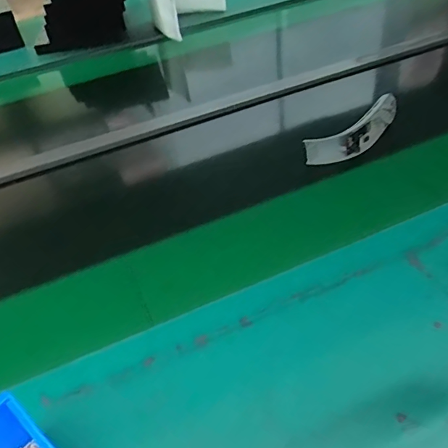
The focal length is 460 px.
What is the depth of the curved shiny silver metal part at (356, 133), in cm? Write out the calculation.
Opposite edges: (305, 162), (396, 111)
Actual size ≈ 17.1 cm
Size in pixels = √((396 - 305)² + (162 - 111)²) = 104 px
Distance from the camera = focal length × actual size / size in pixels = 460 × 17.1 / 104 = 75.6 cm
